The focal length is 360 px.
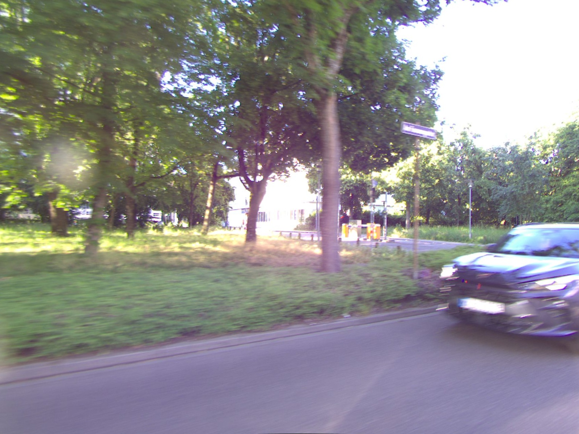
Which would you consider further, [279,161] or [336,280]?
[279,161]

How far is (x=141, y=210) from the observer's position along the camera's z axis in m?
39.7

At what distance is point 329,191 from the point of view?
7095mm

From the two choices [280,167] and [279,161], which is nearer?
[279,161]

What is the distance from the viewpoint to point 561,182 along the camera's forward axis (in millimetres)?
28254

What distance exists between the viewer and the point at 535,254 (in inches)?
194

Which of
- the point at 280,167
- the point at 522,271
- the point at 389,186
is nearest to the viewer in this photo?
the point at 522,271

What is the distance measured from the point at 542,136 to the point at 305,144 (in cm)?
2520

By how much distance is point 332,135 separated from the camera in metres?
6.99

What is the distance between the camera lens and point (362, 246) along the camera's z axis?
14180 mm

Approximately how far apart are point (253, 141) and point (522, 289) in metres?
12.8

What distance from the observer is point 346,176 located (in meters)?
35.2

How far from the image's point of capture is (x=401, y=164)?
107ft

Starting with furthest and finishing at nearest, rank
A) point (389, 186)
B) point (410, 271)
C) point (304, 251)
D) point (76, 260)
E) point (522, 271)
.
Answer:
1. point (389, 186)
2. point (304, 251)
3. point (76, 260)
4. point (410, 271)
5. point (522, 271)

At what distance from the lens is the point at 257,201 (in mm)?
15120

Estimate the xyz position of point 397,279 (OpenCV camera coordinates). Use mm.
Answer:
(2024, 1116, 6560)

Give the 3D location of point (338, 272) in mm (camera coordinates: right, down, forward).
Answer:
(944, 1017, 6786)

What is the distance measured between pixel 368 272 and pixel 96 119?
7503 mm

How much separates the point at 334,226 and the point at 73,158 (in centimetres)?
1280

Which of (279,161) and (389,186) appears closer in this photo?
(279,161)

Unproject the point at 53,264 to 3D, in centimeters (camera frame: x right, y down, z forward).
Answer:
(-604, 118, 936)

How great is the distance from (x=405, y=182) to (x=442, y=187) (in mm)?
3823

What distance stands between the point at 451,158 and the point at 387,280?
1382 inches
